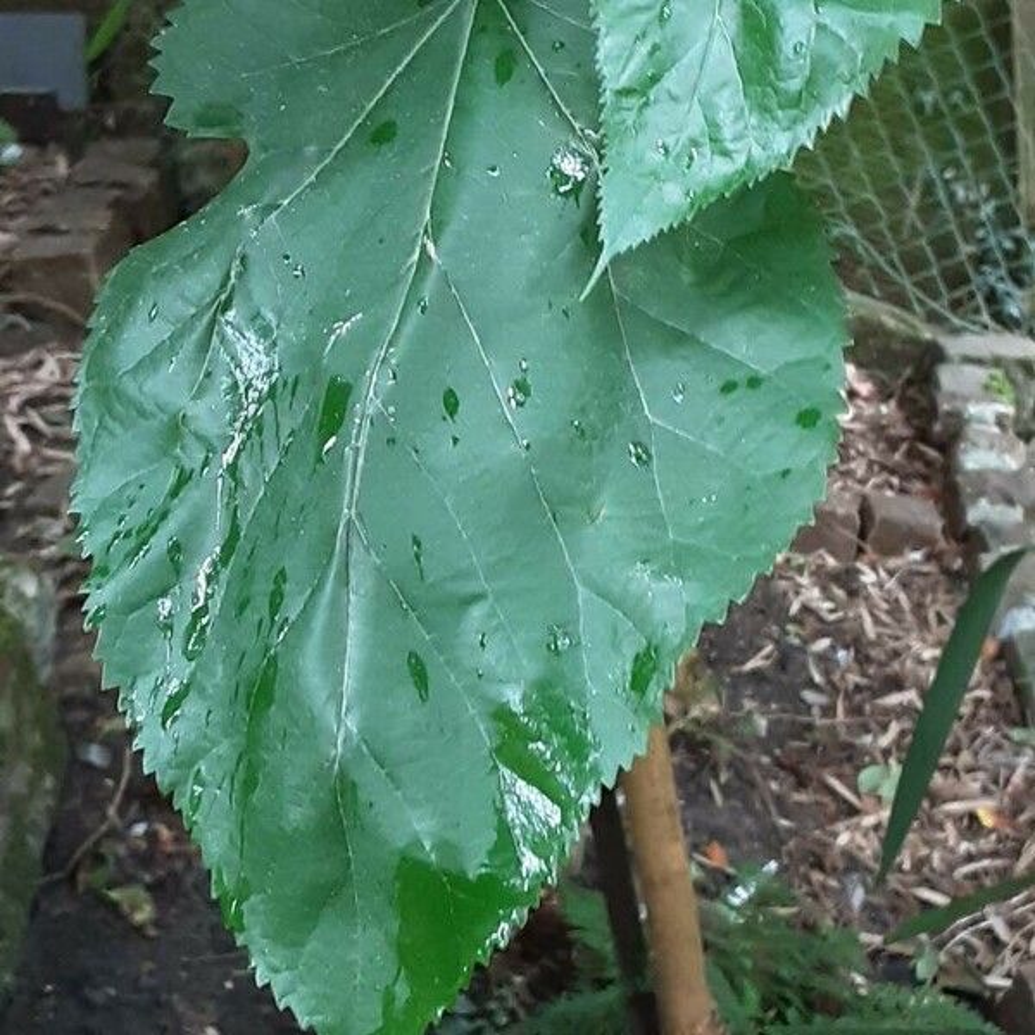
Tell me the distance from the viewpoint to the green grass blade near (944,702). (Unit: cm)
The camera sees the green grass blade near (944,702) at a depth of 139 cm.

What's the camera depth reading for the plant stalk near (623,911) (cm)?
The camera depth at the plant stalk near (623,911) is 129 cm.

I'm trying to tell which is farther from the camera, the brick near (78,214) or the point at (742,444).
Comparing the point at (742,444) and the brick near (78,214), the more distant object is the brick near (78,214).

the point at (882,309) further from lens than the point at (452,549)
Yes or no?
yes

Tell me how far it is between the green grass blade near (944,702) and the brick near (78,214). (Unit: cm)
The 3D distance between the green grass blade near (944,702) and the brick near (78,214) comes to 170 cm.

